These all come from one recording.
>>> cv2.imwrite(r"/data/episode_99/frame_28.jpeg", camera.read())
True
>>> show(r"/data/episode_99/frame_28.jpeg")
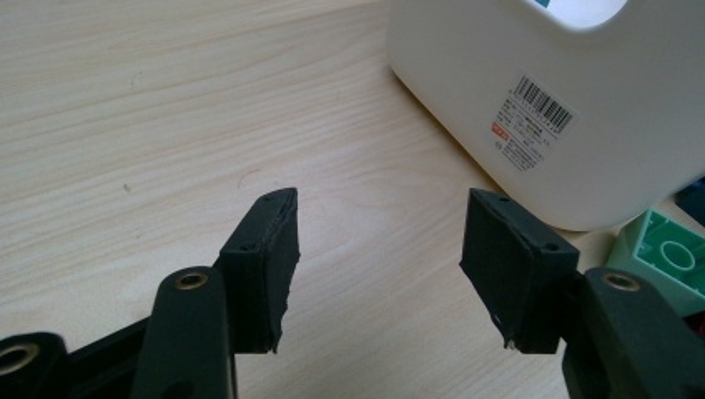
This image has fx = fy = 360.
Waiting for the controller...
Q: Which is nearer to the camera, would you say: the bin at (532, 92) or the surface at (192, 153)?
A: bin at (532, 92)
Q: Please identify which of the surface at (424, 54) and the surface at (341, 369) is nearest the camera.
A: surface at (341, 369)
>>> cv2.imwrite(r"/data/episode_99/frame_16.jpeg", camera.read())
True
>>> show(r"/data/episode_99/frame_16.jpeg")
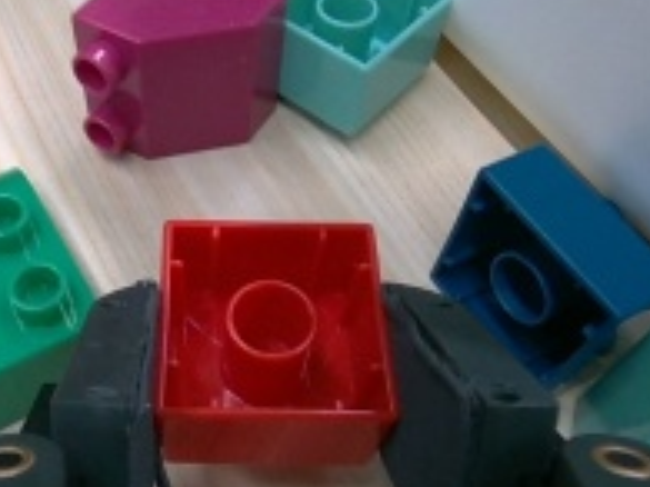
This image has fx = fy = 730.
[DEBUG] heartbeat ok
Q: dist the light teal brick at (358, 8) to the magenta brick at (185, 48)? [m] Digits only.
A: 0.045
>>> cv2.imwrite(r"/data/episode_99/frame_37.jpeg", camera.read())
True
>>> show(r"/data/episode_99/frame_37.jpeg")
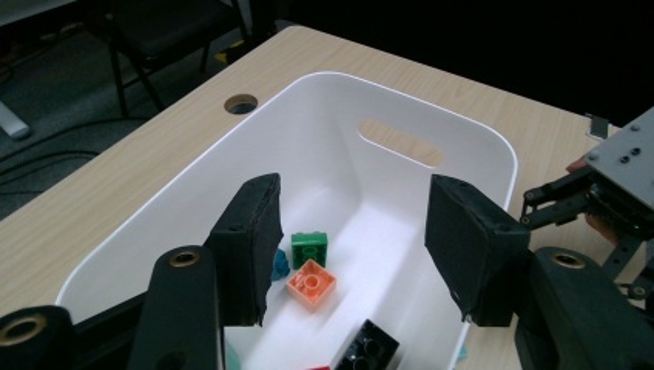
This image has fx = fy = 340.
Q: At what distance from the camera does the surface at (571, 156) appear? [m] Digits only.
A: 0.433
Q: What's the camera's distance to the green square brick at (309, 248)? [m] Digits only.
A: 0.302
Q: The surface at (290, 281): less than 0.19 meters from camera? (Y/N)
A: N.
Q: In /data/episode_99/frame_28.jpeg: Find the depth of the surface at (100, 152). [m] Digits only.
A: 0.183
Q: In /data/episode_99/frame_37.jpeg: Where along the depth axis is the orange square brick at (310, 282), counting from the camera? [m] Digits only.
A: 0.298
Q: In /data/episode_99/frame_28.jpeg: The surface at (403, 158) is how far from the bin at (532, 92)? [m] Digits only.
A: 0.074
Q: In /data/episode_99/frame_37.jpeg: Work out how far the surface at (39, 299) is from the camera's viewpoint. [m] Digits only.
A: 0.309
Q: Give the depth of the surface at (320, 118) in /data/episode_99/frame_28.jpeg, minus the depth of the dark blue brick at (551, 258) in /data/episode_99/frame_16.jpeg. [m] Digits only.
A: 0.085
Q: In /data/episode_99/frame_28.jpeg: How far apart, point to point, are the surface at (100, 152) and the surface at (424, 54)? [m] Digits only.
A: 0.173
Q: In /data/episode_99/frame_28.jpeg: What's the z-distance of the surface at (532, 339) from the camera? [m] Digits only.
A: 0.078
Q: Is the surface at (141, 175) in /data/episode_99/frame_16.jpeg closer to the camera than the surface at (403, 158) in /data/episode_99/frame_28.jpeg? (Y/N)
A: Y.
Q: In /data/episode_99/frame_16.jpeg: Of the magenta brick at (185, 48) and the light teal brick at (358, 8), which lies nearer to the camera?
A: magenta brick
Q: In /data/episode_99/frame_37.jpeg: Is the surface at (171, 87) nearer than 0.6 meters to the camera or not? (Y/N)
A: N.
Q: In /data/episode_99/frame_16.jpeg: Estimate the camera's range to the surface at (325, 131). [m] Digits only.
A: 0.167
